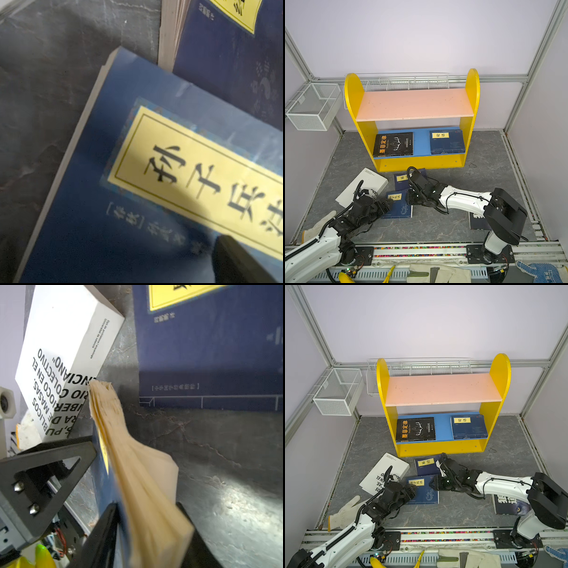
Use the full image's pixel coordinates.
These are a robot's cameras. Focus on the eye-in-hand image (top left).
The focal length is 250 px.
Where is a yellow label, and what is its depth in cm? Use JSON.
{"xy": [170, 199], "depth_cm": 9.8}
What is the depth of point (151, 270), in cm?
9.8
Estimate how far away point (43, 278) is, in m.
0.089
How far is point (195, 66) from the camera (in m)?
0.160
